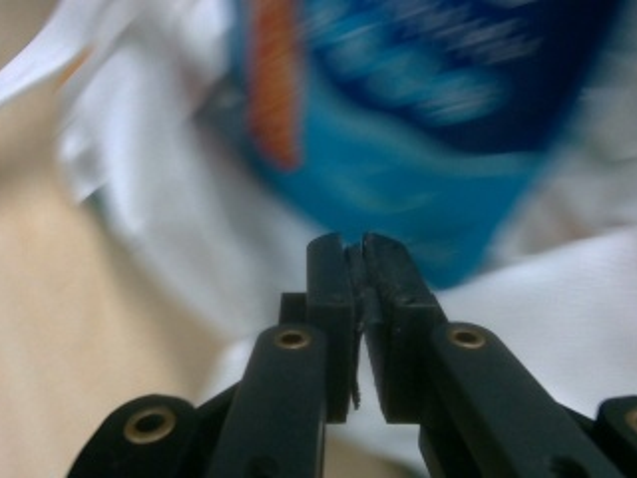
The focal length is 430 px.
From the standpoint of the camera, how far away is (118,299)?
0.581ft

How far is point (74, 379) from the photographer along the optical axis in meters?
0.160

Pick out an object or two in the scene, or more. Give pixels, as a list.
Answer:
- white cloth [610, 321]

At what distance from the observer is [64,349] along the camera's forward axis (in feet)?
0.542

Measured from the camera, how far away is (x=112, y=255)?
18.7cm

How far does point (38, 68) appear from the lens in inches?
9.15

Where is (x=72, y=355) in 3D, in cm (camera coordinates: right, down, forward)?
(-9.5, 4.5, 16.4)

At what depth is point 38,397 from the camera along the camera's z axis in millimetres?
156

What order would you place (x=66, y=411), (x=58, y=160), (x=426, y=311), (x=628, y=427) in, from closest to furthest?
(x=628, y=427), (x=426, y=311), (x=66, y=411), (x=58, y=160)

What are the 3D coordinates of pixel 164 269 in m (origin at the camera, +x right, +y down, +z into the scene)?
(-0.066, 0.013, 0.184)

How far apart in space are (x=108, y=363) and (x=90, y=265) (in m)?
0.045

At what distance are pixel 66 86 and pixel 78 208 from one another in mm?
82

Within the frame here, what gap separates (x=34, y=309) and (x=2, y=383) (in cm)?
2.9

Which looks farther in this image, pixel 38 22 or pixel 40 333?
pixel 38 22

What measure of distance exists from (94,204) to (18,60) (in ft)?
0.350

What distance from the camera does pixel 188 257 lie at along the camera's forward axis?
7.27 inches

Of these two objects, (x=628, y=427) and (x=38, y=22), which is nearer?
(x=628, y=427)

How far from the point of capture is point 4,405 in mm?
153
